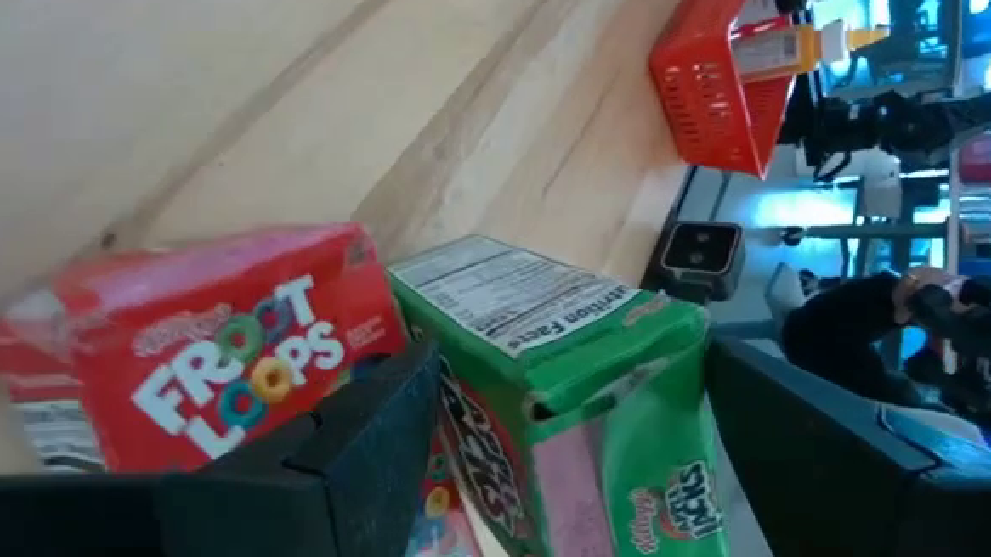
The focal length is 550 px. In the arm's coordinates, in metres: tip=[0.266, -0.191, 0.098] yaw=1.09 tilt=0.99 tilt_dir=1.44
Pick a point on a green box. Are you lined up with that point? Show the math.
Green box: pixel (563, 372)
Spot straight below the gripper: (568, 356)
Error right in the picture ≈ -0.013 m
Error up in the picture ≈ 0.001 m
Picture right, in the arm's axes = (cos(yaw), sin(yaw)) = (cos(1.09), sin(1.09)) = (0.462, 0.887)
Picture up, in the arm's axes = (-sin(yaw), cos(yaw)) = (-0.887, 0.462)
Move = error right * picture right + error up * picture up = -0.013 * (0.462, 0.887) + 0.001 * (-0.887, 0.462) = (-0.007, -0.011) m
Target = tip + move = (0.266, -0.191) + (-0.007, -0.011) = (0.259, -0.202) m
Distance to move = sqrt((-0.007)^2 + (-0.011)^2) = 0.013 m
Lined up (within 0.02 m)? 0.013 < 0.02, so yes
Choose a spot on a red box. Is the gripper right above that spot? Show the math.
Red box: pixel (191, 365)
Spot straight below the gripper: (568, 356)
Error right in the picture ≈ -0.042 m
Error up in the picture ≈ -0.003 m
Picture right, in the arm's axes = (cos(yaw), sin(yaw)) = (cos(1.09), sin(1.09)) = (0.462, 0.887)
Picture up, in the arm's axes = (-sin(yaw), cos(yaw)) = (-0.887, 0.462)
Move = error right * picture right + error up * picture up = -0.042 * (0.462, 0.887) + (-0.003) * (-0.887, 0.462) = (-0.017, -0.039) m
Target = tip + move = (0.266, -0.191) + (-0.017, -0.039) = (0.249, -0.230) m
Distance to move = sqrt((-0.017)^2 + (-0.039)^2) = 0.043 m
Lined up (within 0.02 m)? 0.043 >= 0.02, so no
